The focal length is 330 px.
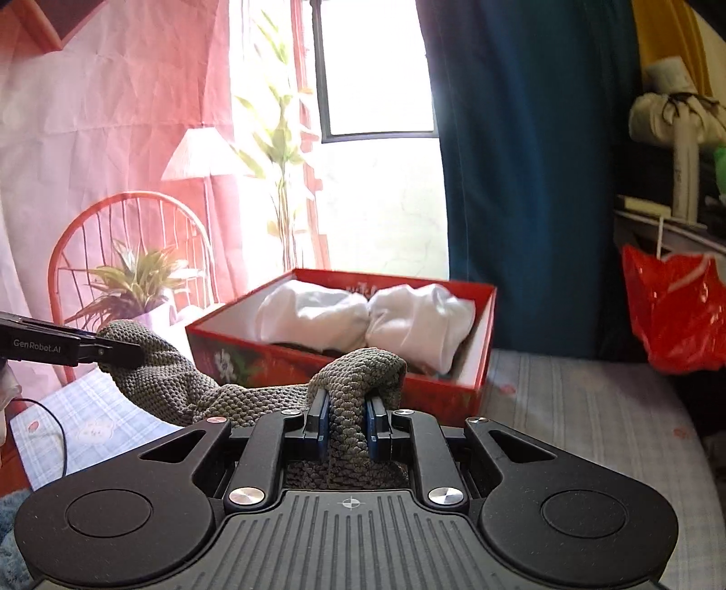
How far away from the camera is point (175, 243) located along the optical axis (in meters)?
0.672

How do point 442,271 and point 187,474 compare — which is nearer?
point 187,474

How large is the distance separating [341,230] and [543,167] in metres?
1.847

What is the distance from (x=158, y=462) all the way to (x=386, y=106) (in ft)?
7.586

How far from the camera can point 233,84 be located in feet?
2.268

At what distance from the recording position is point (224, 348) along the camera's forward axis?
32.5 cm

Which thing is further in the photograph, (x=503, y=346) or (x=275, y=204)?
(x=275, y=204)

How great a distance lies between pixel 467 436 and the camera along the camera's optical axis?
0.082 metres

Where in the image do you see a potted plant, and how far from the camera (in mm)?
(132, 282), 594 mm

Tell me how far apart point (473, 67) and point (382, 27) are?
200.7cm

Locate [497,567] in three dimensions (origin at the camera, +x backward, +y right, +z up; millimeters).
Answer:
(-37, 23, -38)

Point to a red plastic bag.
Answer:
(672,313)

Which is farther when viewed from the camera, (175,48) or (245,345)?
(175,48)

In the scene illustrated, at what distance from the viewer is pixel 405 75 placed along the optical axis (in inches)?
69.63

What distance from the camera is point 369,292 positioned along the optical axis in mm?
484

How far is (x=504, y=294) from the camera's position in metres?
0.511

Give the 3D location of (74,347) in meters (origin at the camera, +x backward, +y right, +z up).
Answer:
(-0.163, -0.172, -0.019)

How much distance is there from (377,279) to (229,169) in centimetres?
54.5

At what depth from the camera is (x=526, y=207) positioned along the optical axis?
43.0 cm
